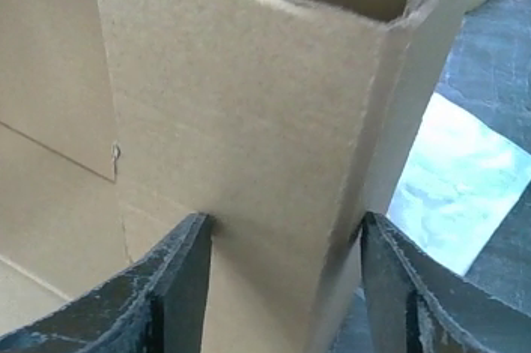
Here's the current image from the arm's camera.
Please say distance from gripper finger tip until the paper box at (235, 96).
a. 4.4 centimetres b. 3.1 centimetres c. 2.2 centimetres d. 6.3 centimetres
a. 4.4 centimetres
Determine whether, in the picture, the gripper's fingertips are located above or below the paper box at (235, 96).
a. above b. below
b. below
